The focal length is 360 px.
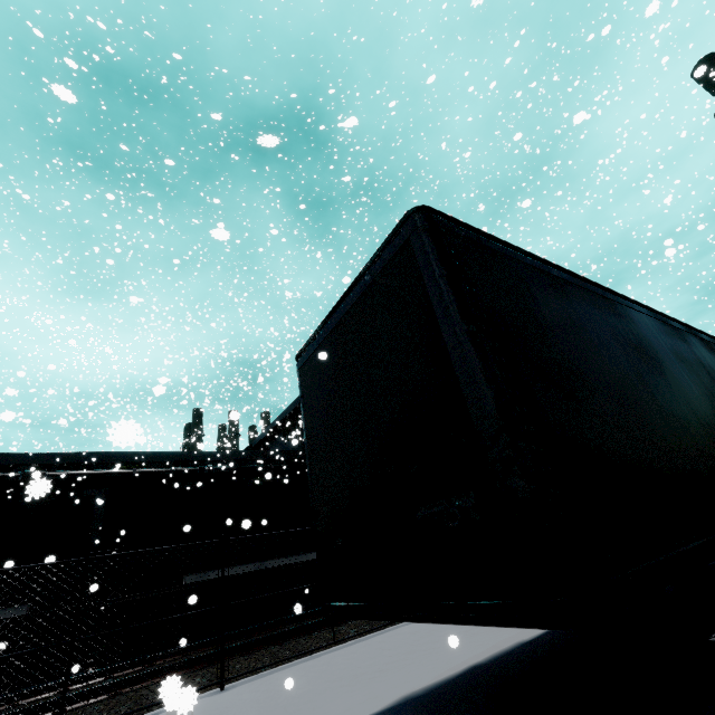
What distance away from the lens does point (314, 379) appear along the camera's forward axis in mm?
4172

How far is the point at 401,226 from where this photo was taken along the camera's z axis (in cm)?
311

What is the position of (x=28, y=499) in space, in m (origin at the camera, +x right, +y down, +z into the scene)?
(-7.28, 3.15, 7.91)

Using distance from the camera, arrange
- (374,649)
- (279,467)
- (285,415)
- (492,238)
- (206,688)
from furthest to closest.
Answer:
(285,415) → (279,467) → (374,649) → (206,688) → (492,238)

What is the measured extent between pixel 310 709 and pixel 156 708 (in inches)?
89.3

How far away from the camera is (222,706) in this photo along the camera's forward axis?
16.1ft

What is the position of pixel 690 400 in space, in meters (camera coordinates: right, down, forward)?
(3.77, 0.49, 4.04)

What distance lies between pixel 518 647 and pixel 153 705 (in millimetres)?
5202

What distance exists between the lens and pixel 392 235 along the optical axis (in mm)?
3182

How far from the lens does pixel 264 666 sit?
19.9ft

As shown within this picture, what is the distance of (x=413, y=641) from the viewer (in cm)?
705

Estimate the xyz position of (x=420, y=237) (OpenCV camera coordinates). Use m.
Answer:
(0.50, -0.95, 2.84)

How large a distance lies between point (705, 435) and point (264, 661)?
765 cm

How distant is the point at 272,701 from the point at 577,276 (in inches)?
291

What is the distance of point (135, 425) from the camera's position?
2.16m

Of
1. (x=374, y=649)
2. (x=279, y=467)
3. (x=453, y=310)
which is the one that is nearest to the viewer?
(x=453, y=310)

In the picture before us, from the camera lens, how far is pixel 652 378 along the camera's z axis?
3758 mm

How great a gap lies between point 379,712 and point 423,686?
24.6 inches

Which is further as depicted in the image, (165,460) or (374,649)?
(165,460)

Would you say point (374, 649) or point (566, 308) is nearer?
point (566, 308)

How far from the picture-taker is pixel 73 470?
76.4ft

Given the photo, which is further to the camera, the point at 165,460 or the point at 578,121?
the point at 165,460

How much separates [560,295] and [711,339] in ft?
17.1
